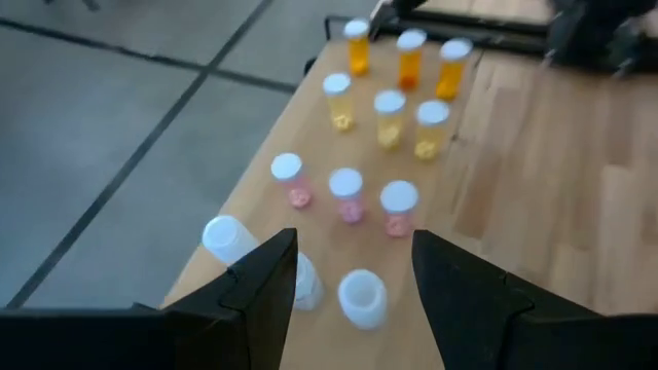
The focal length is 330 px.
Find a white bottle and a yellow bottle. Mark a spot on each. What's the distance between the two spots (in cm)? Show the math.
White bottle: at (229, 241), depth ≈ 26.0 cm
Yellow bottle: at (455, 49), depth ≈ 33.2 cm
Gap across the image ≈ 27.2 cm
Depth gap = 33.2 − 26.0 = 7.2 cm
Distance = √(gap across the image² + depth gap²) = √(27.2² + 7.2²) = 28.1 cm
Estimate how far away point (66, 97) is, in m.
2.092
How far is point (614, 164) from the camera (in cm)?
46.4
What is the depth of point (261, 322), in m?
0.067
